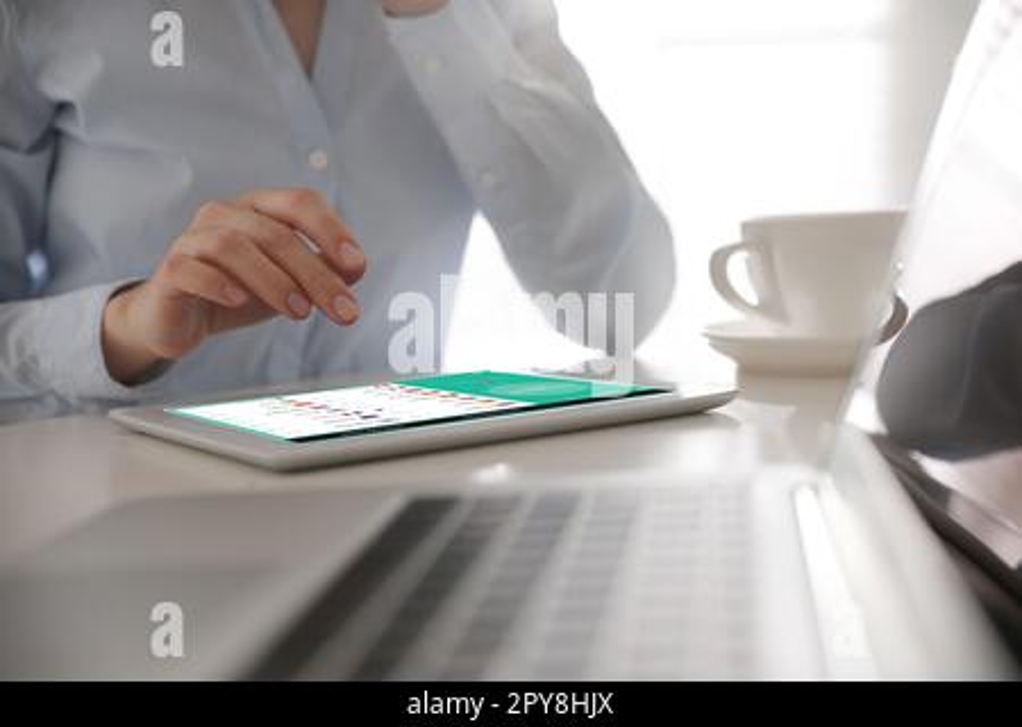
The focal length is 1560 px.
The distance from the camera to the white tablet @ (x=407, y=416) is 62.9 cm.
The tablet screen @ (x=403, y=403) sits 66.5 cm from the camera.
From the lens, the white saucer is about 77.7 cm away.
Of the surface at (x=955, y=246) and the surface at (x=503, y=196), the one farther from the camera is the surface at (x=503, y=196).
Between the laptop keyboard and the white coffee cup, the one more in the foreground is the laptop keyboard.
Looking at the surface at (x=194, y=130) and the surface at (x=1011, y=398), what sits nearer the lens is the surface at (x=1011, y=398).
